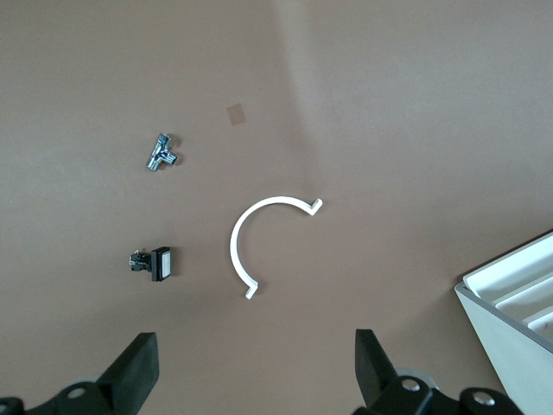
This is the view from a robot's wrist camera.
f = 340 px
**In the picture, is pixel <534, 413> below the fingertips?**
Yes.

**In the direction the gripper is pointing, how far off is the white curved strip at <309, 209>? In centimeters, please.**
About 37.8 centimeters.

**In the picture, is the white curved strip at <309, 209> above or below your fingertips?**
In the picture, the white curved strip at <309, 209> is above the fingertips.

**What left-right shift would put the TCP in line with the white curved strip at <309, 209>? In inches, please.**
Around 2.3 inches right.

